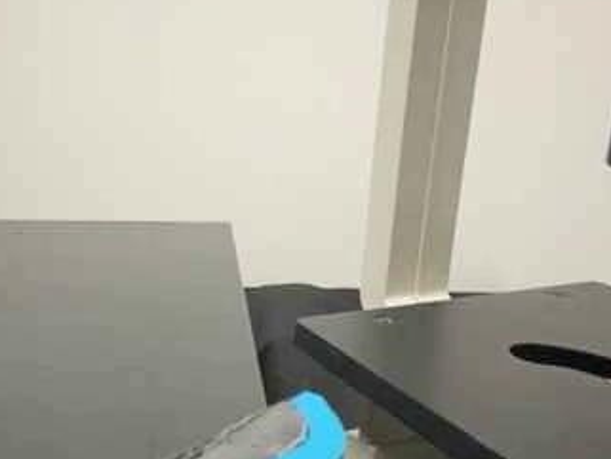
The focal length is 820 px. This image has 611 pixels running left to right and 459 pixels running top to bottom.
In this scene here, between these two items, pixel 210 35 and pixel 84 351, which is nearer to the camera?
pixel 84 351

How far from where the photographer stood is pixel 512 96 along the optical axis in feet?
3.087

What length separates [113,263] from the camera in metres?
0.593

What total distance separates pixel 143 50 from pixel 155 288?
0.428 metres

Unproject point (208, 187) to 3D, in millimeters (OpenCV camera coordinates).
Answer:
(-108, -47, 924)

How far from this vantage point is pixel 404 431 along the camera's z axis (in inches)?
16.81

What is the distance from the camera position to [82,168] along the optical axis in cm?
91.1

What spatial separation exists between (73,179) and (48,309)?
1.500 ft

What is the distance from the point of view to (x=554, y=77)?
938 millimetres

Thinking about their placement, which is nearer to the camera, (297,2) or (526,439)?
(526,439)

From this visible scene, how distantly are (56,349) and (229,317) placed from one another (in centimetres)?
10.8

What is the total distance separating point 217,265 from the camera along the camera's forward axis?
601 mm

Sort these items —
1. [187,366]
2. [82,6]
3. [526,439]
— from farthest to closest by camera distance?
[82,6]
[187,366]
[526,439]

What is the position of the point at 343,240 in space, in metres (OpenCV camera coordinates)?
(0.042, 0.013, 0.947)

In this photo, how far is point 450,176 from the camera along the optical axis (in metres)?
0.468

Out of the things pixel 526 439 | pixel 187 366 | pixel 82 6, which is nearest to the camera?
pixel 526 439

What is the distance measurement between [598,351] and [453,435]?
128mm

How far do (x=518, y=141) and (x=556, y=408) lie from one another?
2.197 feet

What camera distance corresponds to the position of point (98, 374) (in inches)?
15.19

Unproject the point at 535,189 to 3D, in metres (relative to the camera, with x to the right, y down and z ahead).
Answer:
(0.253, -0.042, 0.964)

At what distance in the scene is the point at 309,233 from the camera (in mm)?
942

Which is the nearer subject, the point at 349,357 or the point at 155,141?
the point at 349,357

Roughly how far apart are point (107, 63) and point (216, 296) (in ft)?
1.497
